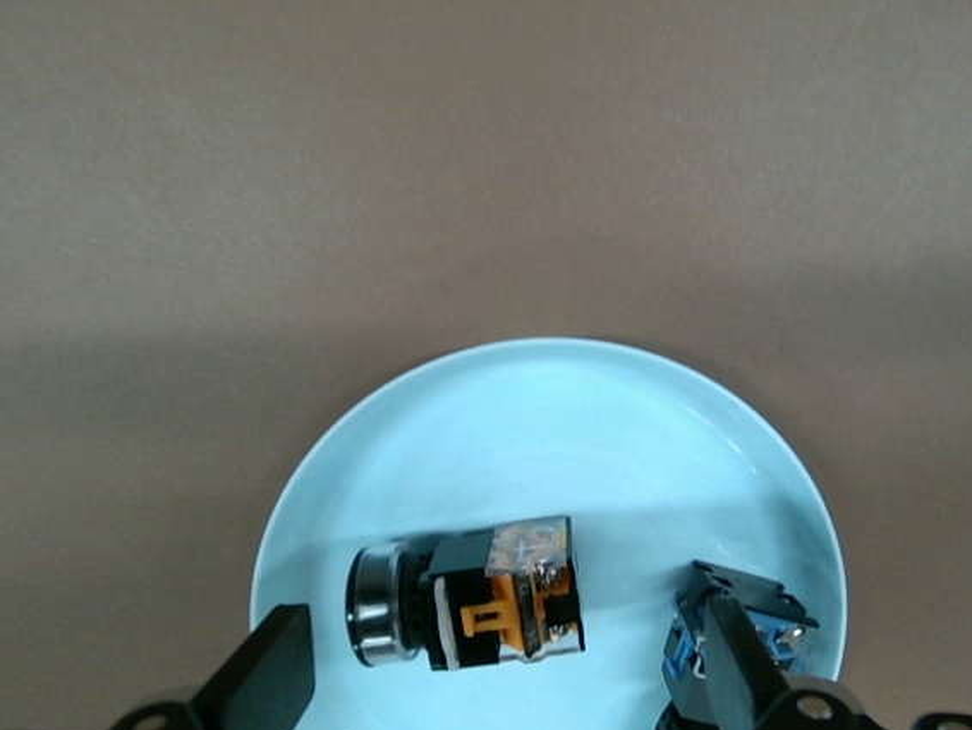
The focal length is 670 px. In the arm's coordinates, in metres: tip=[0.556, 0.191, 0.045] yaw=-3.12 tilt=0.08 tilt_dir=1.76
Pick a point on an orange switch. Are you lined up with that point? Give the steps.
Orange switch: pixel (490, 596)
Where the gripper would land: (517, 570)
Error right in the picture ≈ -0.007 m
Error up in the picture ≈ -0.008 m
Picture right, in the arm's axes = (cos(yaw), sin(yaw)) = (cos(-3.12), sin(-3.12)) = (-1.000, -0.022)
Picture up, in the arm's axes = (-sin(yaw), cos(yaw)) = (0.022, -1.000)
Move = error right · picture right + error up · picture up = -0.007 · (-1.000, -0.022) + (-0.008) · (0.022, -1.000) = (0.007, 0.008) m
Target = tip + move = (0.556, 0.191) + (0.007, 0.008) = (0.563, 0.199) m
Length of the move = √(0.007² + 0.008²) = 0.011 m
Lined up (within 0.02 m)? 0.011 < 0.02, so yes
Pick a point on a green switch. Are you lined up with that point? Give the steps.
Green switch: pixel (687, 689)
Where the gripper would land: (517, 570)
Error right in the picture ≈ 0.050 m
Error up in the picture ≈ -0.043 m
Picture right, in the arm's axes = (cos(yaw), sin(yaw)) = (cos(-3.12), sin(-3.12)) = (-1.000, -0.022)
Picture up, in the arm's axes = (-sin(yaw), cos(yaw)) = (0.022, -1.000)
Move = error right · picture right + error up · picture up = 0.050 · (-1.000, -0.022) + (-0.043) · (0.022, -1.000) = (-0.051, 0.042) m
Target = tip + move = (0.556, 0.191) + (-0.051, 0.042) = (0.505, 0.233) m
Length of the move = √((-0.051)² + 0.042²) = 0.066 m
Lined up (within 0.02 m)? 0.066 ≥ 0.02, so no
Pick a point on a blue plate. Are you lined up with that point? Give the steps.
Blue plate: pixel (517, 409)
Where the gripper would land: (517, 570)
Error right in the picture ≈ 0.001 m
Error up in the picture ≈ 0.038 m
Picture right, in the arm's axes = (cos(yaw), sin(yaw)) = (cos(-3.12), sin(-3.12)) = (-1.000, -0.022)
Picture up, in the arm's axes = (-sin(yaw), cos(yaw)) = (0.022, -1.000)
Move = error right · picture right + error up · picture up = 0.001 · (-1.000, -0.022) + 0.038 · (0.022, -1.000) = (0.000, -0.038) m
Target = tip + move = (0.556, 0.191) + (0.000, -0.038) = (0.556, 0.153) m
Length of the move = √(0.000² + (-0.038)²) = 0.038 m
Lined up (within 0.02 m)? 0.038 ≥ 0.02, so no
